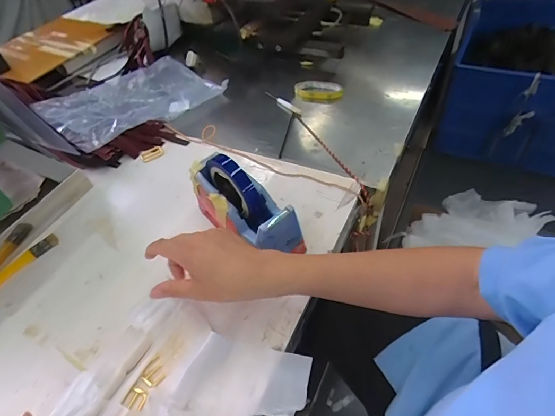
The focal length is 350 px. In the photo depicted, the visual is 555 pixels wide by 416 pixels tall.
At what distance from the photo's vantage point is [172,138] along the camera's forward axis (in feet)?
2.488

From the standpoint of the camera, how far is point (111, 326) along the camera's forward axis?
0.489m

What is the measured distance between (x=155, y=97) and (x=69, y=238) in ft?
1.446

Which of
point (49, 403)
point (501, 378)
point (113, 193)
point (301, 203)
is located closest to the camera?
point (501, 378)

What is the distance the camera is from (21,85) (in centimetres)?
82.7

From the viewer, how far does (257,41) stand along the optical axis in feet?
3.064

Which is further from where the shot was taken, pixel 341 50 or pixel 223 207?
pixel 341 50

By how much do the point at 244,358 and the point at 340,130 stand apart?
47.0cm

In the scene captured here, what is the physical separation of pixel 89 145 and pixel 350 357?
68.2cm

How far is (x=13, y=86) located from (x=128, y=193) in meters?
0.445

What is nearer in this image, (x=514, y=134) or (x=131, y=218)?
(x=131, y=218)

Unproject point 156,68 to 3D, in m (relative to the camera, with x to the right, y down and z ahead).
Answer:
(-0.327, -0.377, 0.958)

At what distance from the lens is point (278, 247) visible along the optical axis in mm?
483

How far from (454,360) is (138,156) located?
66.3 cm

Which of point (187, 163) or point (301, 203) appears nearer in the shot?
point (301, 203)

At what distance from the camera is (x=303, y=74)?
3.084ft

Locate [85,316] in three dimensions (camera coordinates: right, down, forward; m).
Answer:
(-0.275, 0.155, 0.506)

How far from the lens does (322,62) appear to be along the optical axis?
89.5 cm

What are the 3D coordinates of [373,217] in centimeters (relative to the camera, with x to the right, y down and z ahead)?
(17.8, 1.7, 65.3)

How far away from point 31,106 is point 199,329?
0.668m

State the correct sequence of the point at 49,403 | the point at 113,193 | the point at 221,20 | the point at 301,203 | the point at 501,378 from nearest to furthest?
the point at 501,378, the point at 49,403, the point at 301,203, the point at 113,193, the point at 221,20

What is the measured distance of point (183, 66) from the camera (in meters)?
0.954

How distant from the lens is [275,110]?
0.821m
